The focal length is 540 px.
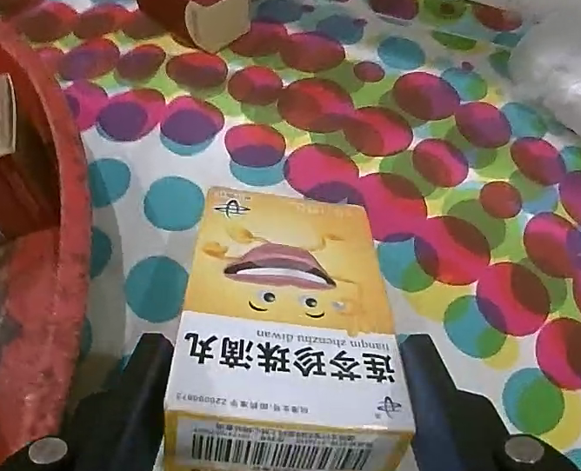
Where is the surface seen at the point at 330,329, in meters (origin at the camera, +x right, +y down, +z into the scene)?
(0.008, 0.020, 0.114)

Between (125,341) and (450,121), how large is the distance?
16.6cm

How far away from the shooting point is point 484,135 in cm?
22.7

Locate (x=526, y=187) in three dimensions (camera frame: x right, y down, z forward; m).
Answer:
(0.101, -0.020, 0.214)

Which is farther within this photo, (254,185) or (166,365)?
(254,185)

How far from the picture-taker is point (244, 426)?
9.1 centimetres

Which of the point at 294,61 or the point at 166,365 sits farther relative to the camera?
the point at 294,61

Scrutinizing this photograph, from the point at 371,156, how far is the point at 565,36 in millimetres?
114

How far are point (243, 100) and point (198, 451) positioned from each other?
171 mm

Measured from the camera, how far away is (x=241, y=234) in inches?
5.43

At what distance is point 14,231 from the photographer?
18.9cm

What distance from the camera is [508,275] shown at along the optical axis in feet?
0.629

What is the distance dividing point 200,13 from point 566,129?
0.184m

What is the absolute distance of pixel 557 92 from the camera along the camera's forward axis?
0.701 ft

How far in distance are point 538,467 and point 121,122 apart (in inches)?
8.30

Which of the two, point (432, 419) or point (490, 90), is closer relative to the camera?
point (432, 419)

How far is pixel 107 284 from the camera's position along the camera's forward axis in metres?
0.186

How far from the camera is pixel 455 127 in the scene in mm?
230

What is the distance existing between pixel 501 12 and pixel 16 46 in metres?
0.256

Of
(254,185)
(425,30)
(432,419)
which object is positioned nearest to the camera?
(432,419)

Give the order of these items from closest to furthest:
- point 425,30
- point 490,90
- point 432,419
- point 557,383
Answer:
point 432,419, point 557,383, point 490,90, point 425,30

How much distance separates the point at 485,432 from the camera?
0.079 meters

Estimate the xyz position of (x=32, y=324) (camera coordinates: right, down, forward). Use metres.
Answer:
(-0.092, 0.033, 0.176)
